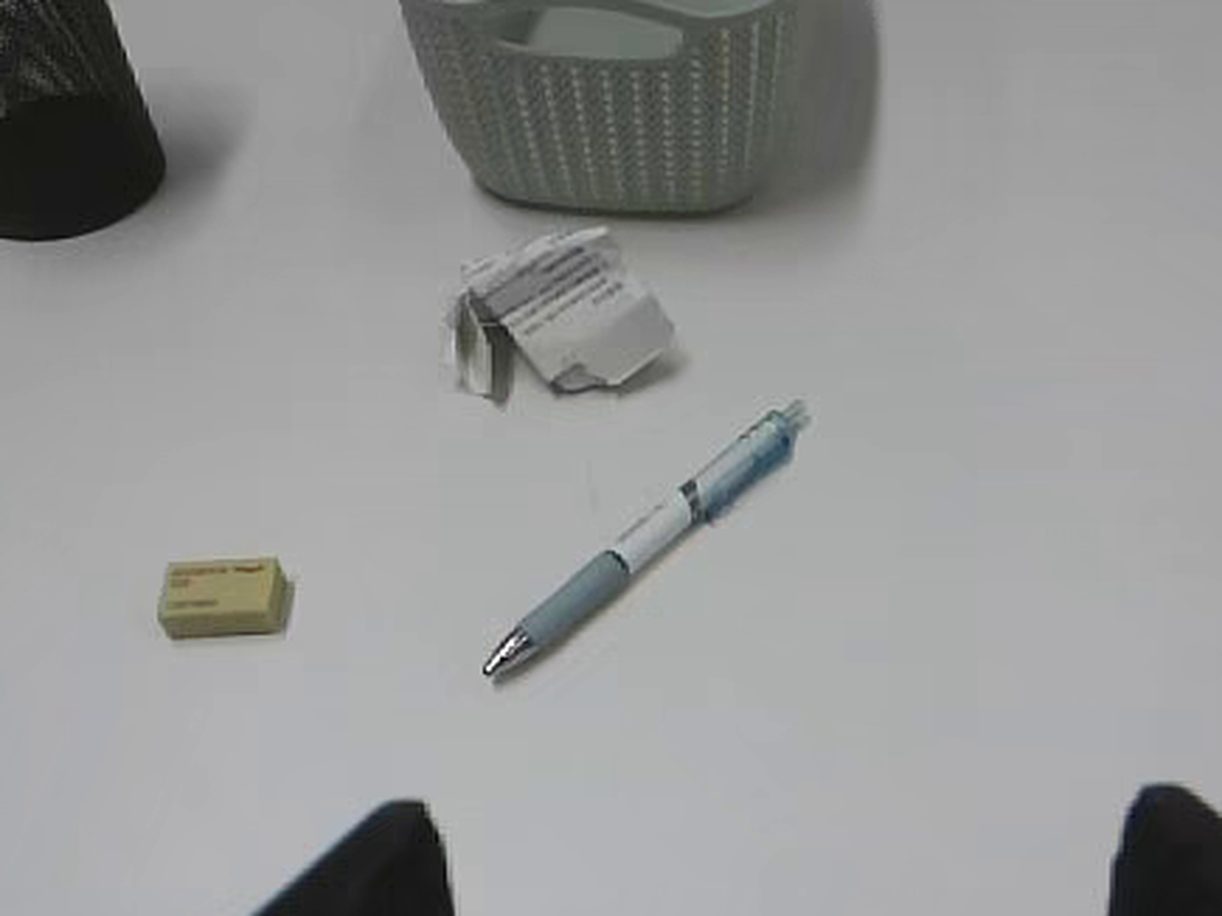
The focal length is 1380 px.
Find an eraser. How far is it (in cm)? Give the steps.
Position in the image: (209, 594)
Endpoints: (222, 560), (226, 633)
Size in the image = √((226 − 222)² + (633 − 560)²) = 73 px
Physical size ≈ 2.3 cm
Distance from the camera = focal length × physical size / size in the image = 1380 × 2.3 / 73 = 43.5 cm
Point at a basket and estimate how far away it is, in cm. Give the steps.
Position in the image: (582, 99)
Endpoints: (434, 101), (793, 101)
Size in the image = 793 − 434 = 359 px
Physical size ≈ 12.9 cm
Distance from the camera = focal length × physical size / size in the image = 1380 × 12.9 / 359 = 49.6 cm
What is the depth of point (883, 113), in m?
0.58
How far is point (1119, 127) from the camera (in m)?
0.58
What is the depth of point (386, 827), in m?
0.11
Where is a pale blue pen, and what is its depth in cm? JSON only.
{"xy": [762, 450], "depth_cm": 45.0}
